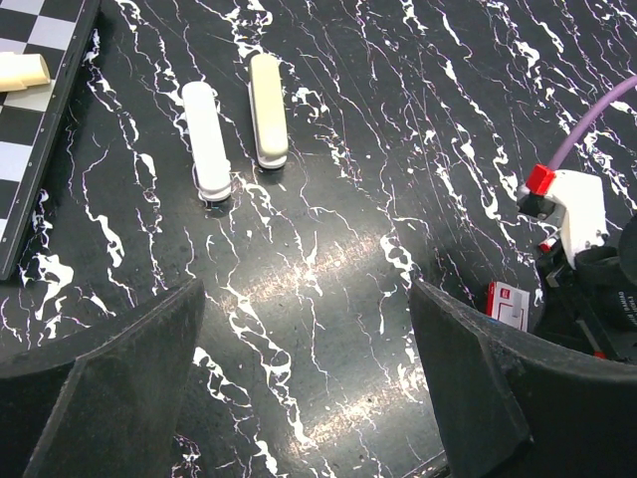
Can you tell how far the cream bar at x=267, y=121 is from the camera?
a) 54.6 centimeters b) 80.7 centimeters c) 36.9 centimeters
c)
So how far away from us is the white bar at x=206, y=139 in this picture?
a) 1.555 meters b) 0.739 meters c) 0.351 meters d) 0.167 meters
c)
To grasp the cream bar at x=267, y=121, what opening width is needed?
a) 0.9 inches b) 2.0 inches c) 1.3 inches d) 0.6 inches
c)
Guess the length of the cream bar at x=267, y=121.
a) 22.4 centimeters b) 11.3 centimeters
b)
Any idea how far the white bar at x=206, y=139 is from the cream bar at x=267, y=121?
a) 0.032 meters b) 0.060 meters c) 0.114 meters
b)
